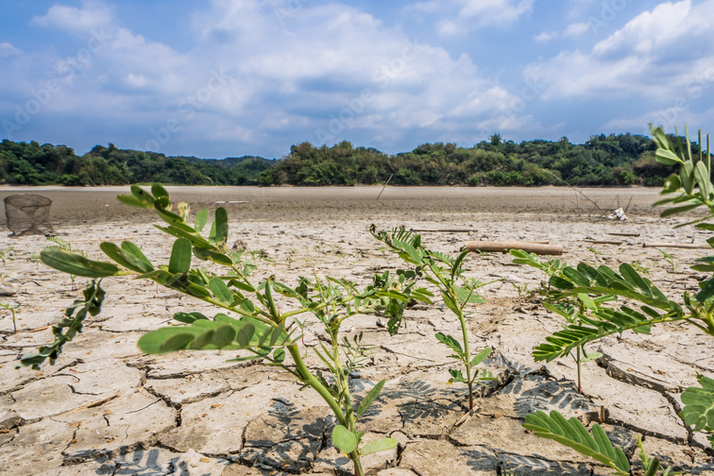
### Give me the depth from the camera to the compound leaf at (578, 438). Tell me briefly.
The compound leaf at (578, 438) sits about 259 mm away.

